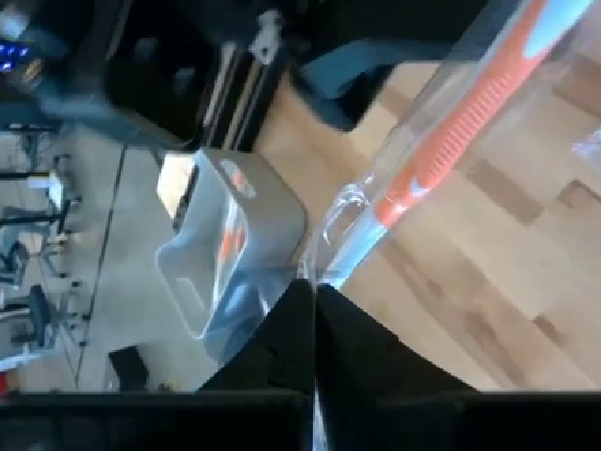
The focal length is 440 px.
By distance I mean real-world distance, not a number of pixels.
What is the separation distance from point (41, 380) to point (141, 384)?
2.681 meters

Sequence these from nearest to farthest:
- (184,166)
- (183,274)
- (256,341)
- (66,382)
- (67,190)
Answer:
1. (256,341)
2. (183,274)
3. (184,166)
4. (67,190)
5. (66,382)

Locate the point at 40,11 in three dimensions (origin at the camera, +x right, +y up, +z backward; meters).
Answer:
(-0.071, 0.059, -0.115)

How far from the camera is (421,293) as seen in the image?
365mm

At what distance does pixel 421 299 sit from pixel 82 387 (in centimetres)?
502.8

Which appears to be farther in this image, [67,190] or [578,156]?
[67,190]

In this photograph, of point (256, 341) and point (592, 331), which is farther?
point (592, 331)

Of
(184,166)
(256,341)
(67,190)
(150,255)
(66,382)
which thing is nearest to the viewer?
(256,341)

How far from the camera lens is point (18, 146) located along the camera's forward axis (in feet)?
13.392

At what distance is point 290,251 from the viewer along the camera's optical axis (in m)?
0.463

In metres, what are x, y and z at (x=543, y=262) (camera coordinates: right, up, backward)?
(0.155, -0.024, -0.293)

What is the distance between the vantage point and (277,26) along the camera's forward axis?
15.2cm

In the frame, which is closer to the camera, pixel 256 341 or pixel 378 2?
pixel 256 341

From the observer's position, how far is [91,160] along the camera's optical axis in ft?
11.300

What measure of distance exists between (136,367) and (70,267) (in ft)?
5.877

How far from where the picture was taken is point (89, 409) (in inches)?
1.34

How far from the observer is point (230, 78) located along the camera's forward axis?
505 millimetres

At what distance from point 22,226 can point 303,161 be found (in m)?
4.237

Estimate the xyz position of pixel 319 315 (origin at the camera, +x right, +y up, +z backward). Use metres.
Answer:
(0.004, -0.018, -0.089)

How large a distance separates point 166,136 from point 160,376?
3.123 meters

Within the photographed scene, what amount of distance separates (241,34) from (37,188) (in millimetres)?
4586

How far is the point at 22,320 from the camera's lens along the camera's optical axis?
4061 millimetres

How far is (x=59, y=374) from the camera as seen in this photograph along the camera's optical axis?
4692 mm
